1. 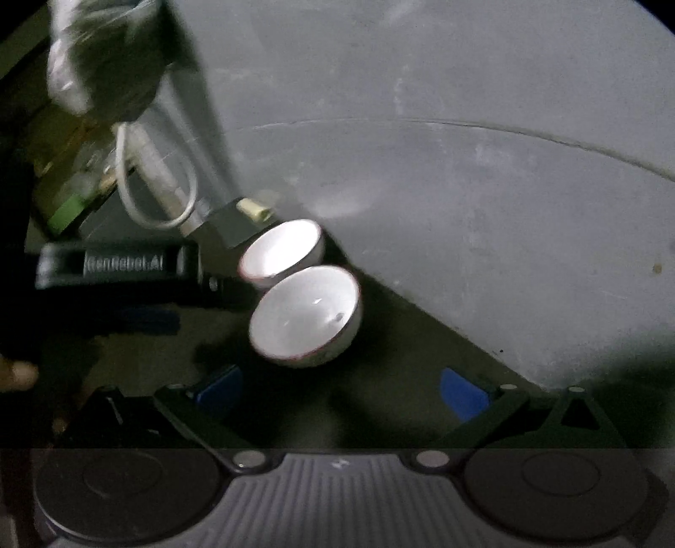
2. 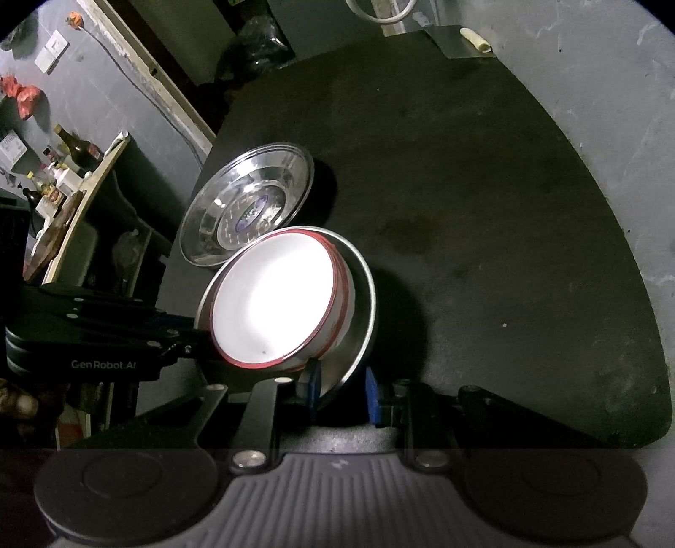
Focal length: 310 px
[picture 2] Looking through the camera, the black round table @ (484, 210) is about 239 mm away.
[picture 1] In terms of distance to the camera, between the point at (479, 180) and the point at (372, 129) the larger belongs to the point at (372, 129).
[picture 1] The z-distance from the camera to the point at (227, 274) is 376 mm.
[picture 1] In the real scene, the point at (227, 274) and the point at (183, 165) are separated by 486 mm, point to point.
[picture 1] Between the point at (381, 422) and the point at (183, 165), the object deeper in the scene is the point at (183, 165).
